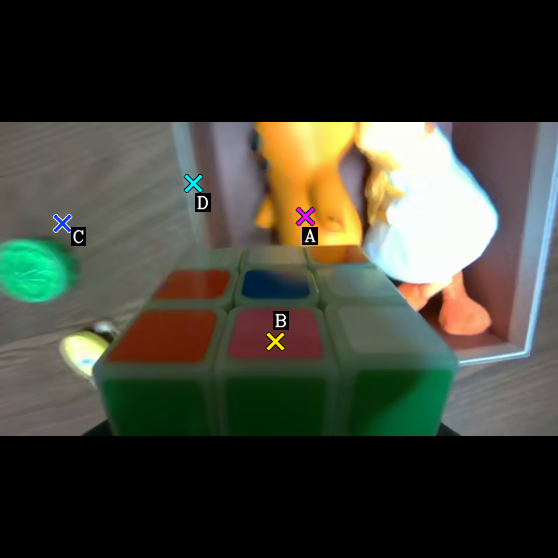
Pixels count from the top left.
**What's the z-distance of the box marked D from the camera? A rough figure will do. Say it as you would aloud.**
Fifteen centimetres

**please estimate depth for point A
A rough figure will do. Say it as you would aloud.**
Eighteen centimetres

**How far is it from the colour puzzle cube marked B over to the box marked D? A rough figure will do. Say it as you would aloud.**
Twelve centimetres

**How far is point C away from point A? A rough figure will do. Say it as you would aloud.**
Twenty-one centimetres

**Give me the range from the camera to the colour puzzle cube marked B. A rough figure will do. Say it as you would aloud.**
Five centimetres

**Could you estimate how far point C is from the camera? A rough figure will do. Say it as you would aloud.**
Twenty-four centimetres

